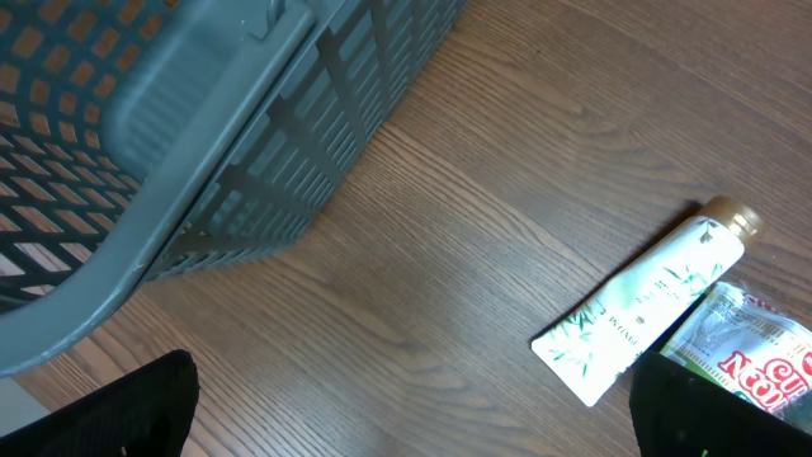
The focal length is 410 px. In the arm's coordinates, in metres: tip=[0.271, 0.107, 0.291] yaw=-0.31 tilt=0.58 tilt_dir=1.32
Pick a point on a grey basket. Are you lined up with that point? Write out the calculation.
Grey basket: pixel (269, 71)
Where the gripper would land: (416, 303)
Gap right in the picture ≈ -0.048 m
Gap up in the picture ≈ 0.091 m
Picture right, in the arm's axes = (cos(yaw), sin(yaw)) = (cos(-0.31), sin(-0.31)) = (0.952, -0.305)
Picture up, in the arm's axes = (-sin(yaw), cos(yaw)) = (0.305, 0.952)
Move = gap right × picture right + gap up × picture up = -0.048 × (0.952, -0.305) + 0.091 × (0.305, 0.952) = (-0.018, 0.101) m
Goal = tip + move = (0.271, 0.107) + (-0.018, 0.101) = (0.253, 0.208) m
Distance to move = √((-0.018)² + 0.101²) = 0.103 m
Lined up (within 0.02 m)? 0.103 ≥ 0.02, so no
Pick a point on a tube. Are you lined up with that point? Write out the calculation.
Tube: pixel (593, 344)
Where the gripper would land: (416, 303)
Gap right in the picture ≈ 0.155 m
Gap up in the picture ≈ -0.031 m
Picture right, in the arm's axes = (cos(yaw), sin(yaw)) = (cos(-0.31), sin(-0.31)) = (0.952, -0.305)
Picture up, in the arm's axes = (-sin(yaw), cos(yaw)) = (0.305, 0.952)
Move = gap right × picture right + gap up × picture up = 0.155 × (0.952, -0.305) + (-0.031) × (0.305, 0.952) = (0.138, -0.077) m
Goal = tip + move = (0.271, 0.107) + (0.138, -0.077) = (0.409, 0.030) m
Distance to move = √(0.138² + (-0.077)²) = 0.158 m
Lined up (within 0.02 m)? 0.158 ≥ 0.02, so no
